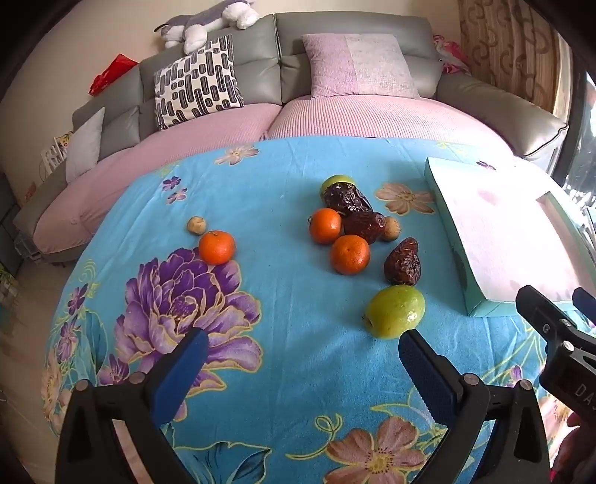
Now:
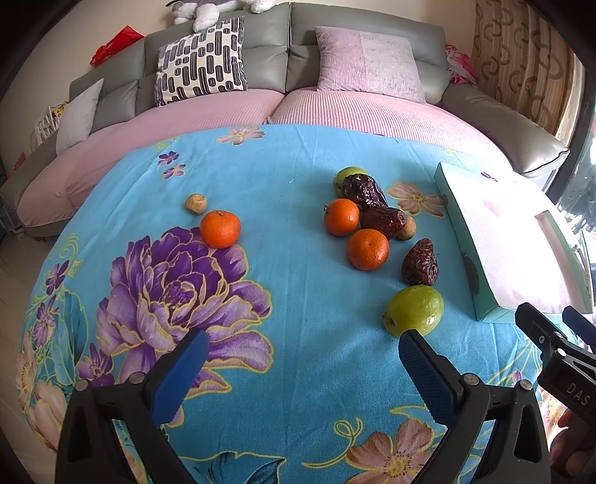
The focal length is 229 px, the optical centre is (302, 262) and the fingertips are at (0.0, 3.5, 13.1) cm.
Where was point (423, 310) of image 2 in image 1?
[398, 310]
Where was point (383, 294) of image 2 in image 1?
[366, 296]
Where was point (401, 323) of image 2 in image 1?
[377, 323]
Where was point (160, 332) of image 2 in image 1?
[168, 341]
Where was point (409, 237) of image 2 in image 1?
[394, 238]
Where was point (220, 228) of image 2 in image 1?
[215, 247]
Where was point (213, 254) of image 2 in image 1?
[212, 270]
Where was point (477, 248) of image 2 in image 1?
[464, 241]
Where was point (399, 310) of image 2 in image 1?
[375, 311]
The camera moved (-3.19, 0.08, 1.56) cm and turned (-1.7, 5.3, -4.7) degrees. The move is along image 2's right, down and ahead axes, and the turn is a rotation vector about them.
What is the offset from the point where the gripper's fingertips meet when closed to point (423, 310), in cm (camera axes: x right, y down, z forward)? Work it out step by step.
Same point in image 1: (398, 310)
Lens distortion: too large to triangulate
Depth by eye: about 13.9 cm
Right of the camera: about 8.3 cm
Down from the camera: about 3.3 cm
From the fingertips = (right, down, depth) - fingertips = (8.3, 3.3, 13.9) - (0.0, 3.5, 13.1) = (8.3, -0.2, 0.8) cm
If I closed now, would that point be between the fingertips? no
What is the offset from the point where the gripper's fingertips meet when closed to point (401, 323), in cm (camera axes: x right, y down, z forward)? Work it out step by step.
Same point in image 1: (377, 323)
Lens distortion: too large to triangulate
Depth by eye: about 14.1 cm
Right of the camera: about 6.7 cm
Down from the camera: about 4.1 cm
From the fingertips = (right, down, depth) - fingertips = (6.7, 4.1, 14.1) - (0.0, 3.5, 13.1) = (6.7, 0.6, 1.0) cm
If I closed now, would that point be between the fingertips? no
